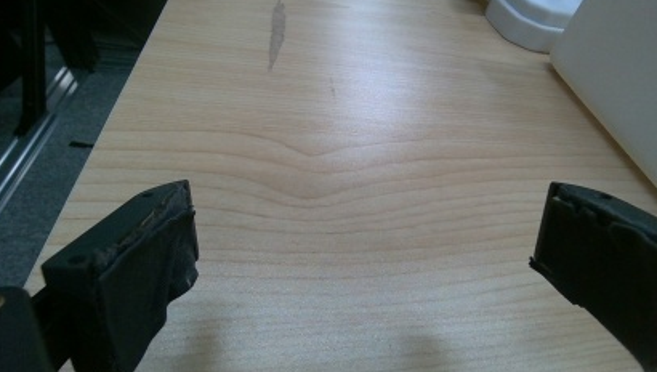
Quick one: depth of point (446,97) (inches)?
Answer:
7.9 in.
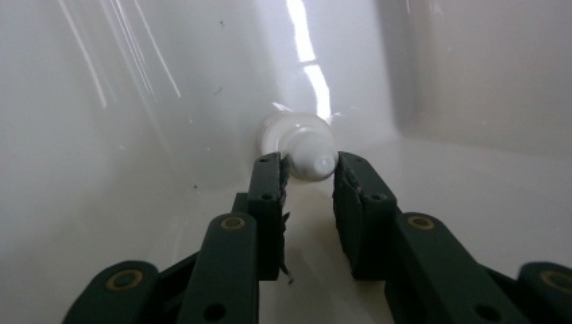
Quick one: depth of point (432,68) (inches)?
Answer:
6.6 in.
